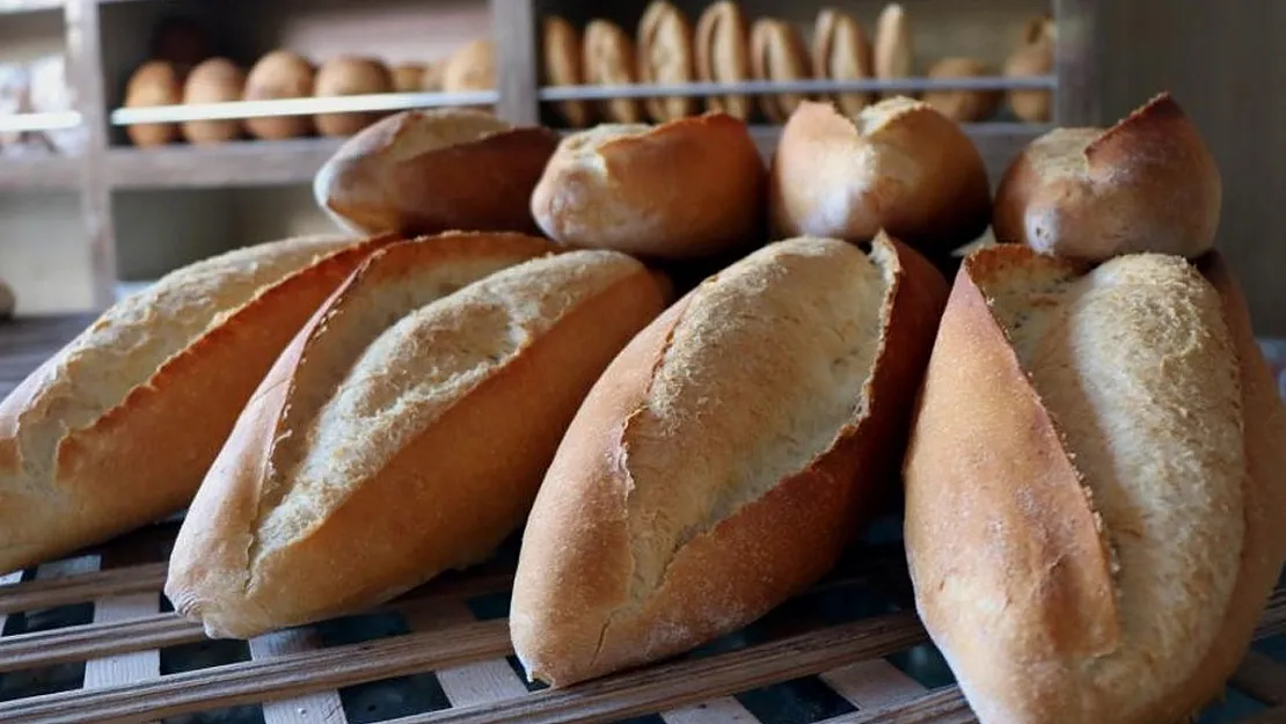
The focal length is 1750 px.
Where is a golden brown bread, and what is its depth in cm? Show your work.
Pixel: (401, 426)
Edge pixels: (185, 615), (614, 253)
Apparent span = sqrt((614 - 185)**2 + (615 - 253)**2) = 561 px
Actual span ~ 24.0 cm
Depth = focal length * actual span / apparent span = 1750 * 24.0 / 561 = 74.9 cm
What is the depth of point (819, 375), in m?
0.734
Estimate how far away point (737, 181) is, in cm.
85.1
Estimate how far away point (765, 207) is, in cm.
87.2
